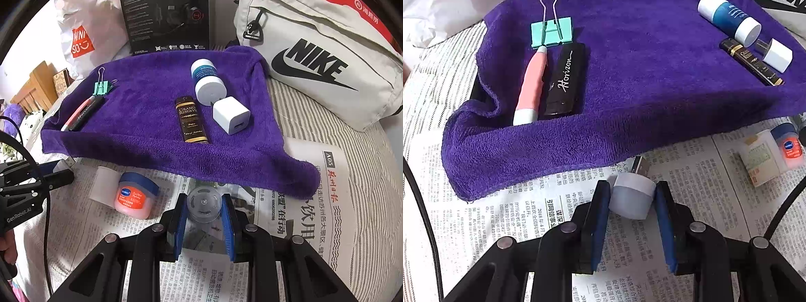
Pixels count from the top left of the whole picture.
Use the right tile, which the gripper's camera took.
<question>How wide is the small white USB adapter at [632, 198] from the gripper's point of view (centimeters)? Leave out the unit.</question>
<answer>2.2</answer>
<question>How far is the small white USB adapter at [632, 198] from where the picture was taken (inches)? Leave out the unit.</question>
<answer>4.2</answer>
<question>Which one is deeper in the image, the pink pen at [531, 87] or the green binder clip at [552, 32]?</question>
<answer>green binder clip</answer>
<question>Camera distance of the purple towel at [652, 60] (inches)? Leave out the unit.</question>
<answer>7.1</answer>
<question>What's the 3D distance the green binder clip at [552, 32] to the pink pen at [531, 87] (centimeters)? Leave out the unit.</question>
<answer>7.3</answer>
